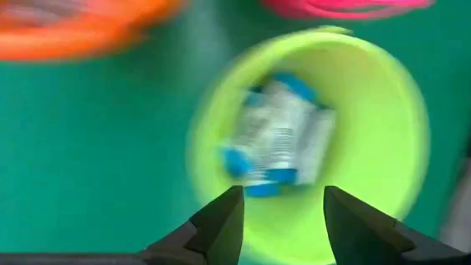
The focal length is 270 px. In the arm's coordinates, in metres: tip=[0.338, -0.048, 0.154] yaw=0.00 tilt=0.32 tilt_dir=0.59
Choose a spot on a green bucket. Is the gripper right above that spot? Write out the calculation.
Green bucket: at (364, 84)
Going straight down, the gripper lands at: (236, 152)
Gap right in the image ≈ 0.083 m
Gap up in the image ≈ 0.052 m
Image right, in the arm's axes = (cos(yaw), sin(yaw)) = (cos(0.00), sin(0.00)) = (1.000, 0.000)
Image up, in the arm's axes = (-sin(yaw), cos(yaw)) = (0.000, 1.000)
Move = gap right × image right + gap up × image up = 0.083 × (1.000, 0.000) + 0.052 × (0.000, 1.000) = (0.083, 0.052) m
Target = tip + move = (0.338, -0.048) + (0.083, 0.052) = (0.421, 0.004) m
Distance to move = √(0.083² + 0.052²) = 0.098 m
Lined up (within 0.02 m)? 0.098 ≥ 0.02, so no
